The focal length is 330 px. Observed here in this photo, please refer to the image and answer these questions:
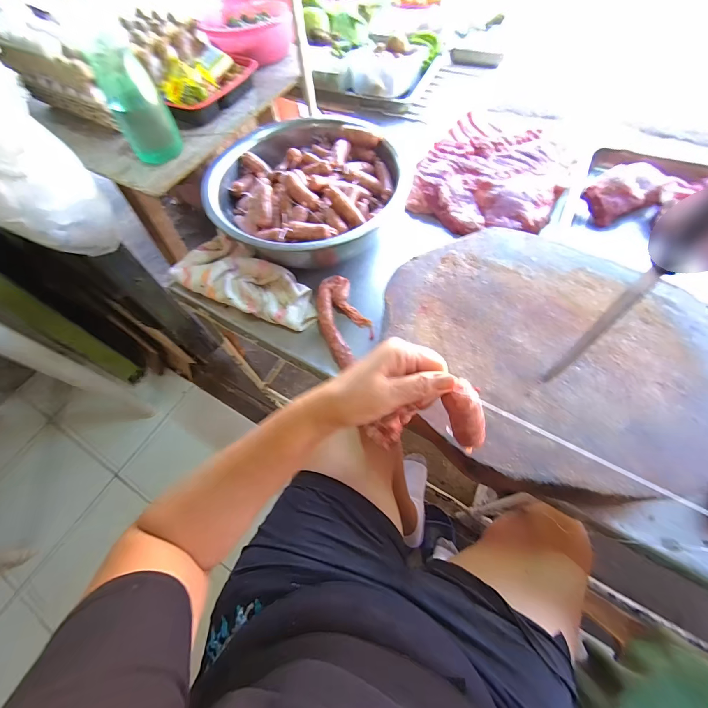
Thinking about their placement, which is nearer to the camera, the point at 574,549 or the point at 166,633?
the point at 166,633

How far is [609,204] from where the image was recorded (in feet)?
2.107

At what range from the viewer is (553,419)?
0.399 m

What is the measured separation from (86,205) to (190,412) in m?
0.775

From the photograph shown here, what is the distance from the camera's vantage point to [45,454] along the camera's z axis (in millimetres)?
1213

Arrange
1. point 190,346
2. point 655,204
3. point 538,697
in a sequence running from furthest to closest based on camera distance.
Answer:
1. point 190,346
2. point 655,204
3. point 538,697

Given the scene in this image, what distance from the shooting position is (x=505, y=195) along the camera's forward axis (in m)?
0.661

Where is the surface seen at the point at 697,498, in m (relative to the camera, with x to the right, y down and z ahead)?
(0.395, 0.167, 0.380)

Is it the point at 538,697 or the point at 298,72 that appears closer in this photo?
the point at 538,697

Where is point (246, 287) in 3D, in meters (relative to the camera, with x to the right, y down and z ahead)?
(-0.195, -0.121, 0.600)

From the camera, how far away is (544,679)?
1.219ft

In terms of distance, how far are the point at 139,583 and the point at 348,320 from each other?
44.6 centimetres

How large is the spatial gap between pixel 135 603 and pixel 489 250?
0.592m

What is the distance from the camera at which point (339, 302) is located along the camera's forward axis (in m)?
0.600

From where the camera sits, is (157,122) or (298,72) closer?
(157,122)

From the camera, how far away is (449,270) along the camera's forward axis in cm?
52.0

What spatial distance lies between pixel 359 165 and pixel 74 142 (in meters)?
0.562

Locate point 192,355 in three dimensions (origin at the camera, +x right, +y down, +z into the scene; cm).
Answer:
(-60.9, 0.7, 124.5)

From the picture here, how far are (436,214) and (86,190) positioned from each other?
2.202 ft

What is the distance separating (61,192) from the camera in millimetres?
573

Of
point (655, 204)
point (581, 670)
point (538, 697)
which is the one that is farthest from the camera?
point (655, 204)

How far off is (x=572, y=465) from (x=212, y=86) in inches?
34.31

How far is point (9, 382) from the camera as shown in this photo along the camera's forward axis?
4.081ft
